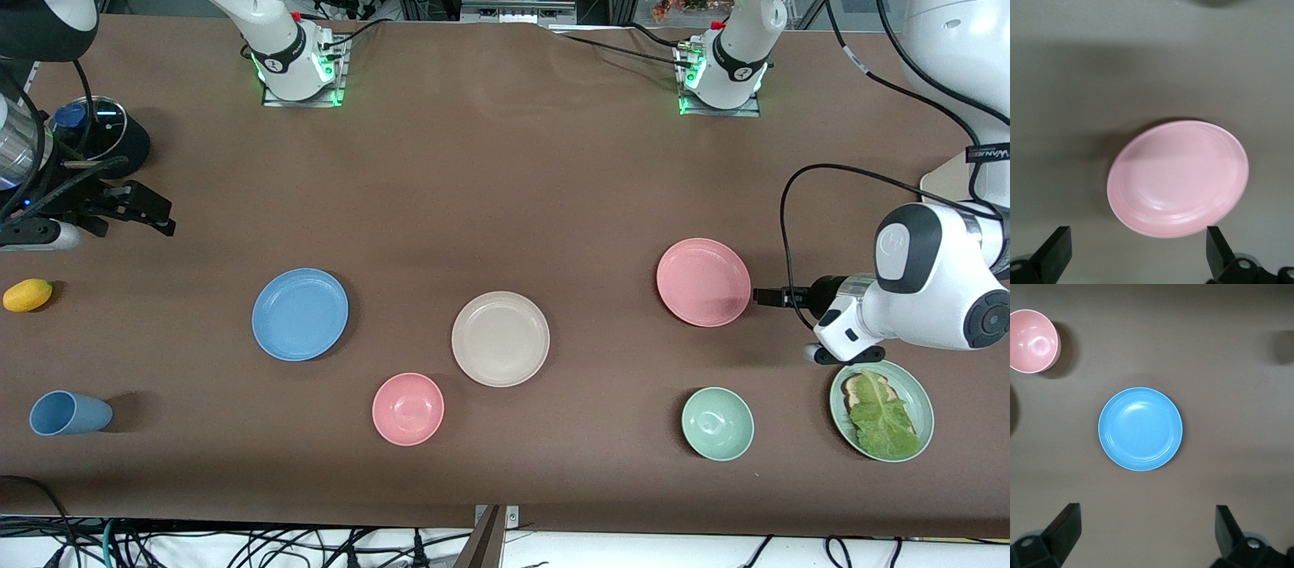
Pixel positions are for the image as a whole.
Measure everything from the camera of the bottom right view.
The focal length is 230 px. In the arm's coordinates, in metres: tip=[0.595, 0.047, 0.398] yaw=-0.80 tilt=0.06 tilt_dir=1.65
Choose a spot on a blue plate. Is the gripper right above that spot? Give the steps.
Blue plate: pixel (1141, 429)
Spot straight below the gripper: (1166, 438)
Offset right in the image ~ -0.062 m
Offset up in the image ~ 0.024 m
Image right, in the arm's axes = (cos(yaw), sin(yaw)) = (cos(-0.80), sin(-0.80)) = (0.697, -0.717)
Image up, in the arm's axes = (-sin(yaw), cos(yaw)) = (0.717, 0.697)
Move = offset right * image right + offset up * image up = -0.062 * (0.697, -0.717) + 0.024 * (0.717, 0.697) = (-0.026, 0.061) m
Goal = tip + move = (0.595, 0.047) + (-0.026, 0.061) = (0.569, 0.108) m
Length of the move = sqrt((-0.026)**2 + 0.061**2) = 0.066 m
Lined up (within 0.02 m)? 0.066 >= 0.02, so no
